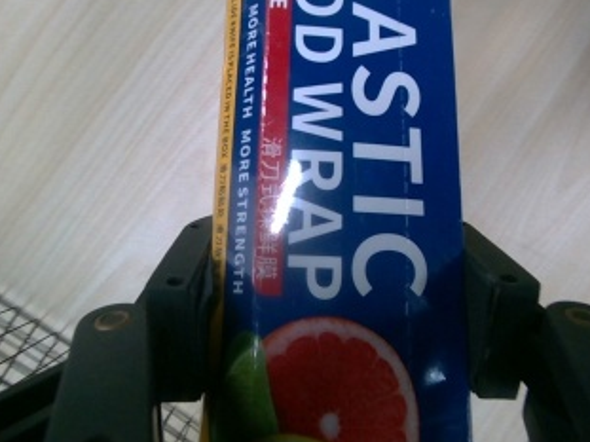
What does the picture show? A black gripper holds a mostly blue plastic food wrap box with fruit printed on it, above a pale wood-grain surface with some black wire mesh at the lower left.
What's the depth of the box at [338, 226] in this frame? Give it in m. 0.081 m
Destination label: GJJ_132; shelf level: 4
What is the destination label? The destination label is GJJ_132.
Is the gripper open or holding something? Holding something
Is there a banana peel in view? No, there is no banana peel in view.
